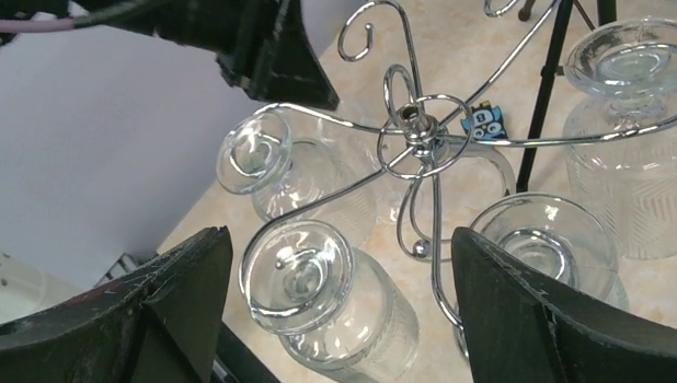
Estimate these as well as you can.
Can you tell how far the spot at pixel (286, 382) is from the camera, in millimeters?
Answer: 580 mm.
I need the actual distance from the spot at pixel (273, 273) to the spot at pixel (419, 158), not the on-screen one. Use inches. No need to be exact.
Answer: 4 in.
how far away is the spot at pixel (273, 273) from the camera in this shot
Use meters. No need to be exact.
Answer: 0.23 m.
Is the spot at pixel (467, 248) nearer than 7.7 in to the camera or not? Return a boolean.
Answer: True
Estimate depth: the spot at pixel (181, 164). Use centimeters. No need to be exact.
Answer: 87 cm.
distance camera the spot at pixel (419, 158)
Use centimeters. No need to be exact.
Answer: 26 cm.
